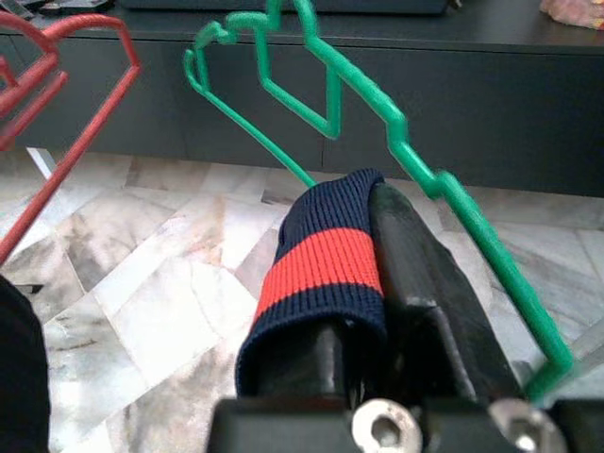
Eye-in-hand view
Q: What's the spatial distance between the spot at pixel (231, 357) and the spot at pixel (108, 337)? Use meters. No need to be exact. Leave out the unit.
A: 0.31
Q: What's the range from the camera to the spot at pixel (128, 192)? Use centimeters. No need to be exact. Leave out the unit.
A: 132
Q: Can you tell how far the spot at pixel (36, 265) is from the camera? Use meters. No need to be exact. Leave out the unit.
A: 1.08
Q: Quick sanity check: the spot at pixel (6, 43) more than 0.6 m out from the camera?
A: Yes
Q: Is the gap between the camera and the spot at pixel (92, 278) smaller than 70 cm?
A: No
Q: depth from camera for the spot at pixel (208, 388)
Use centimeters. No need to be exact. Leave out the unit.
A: 81
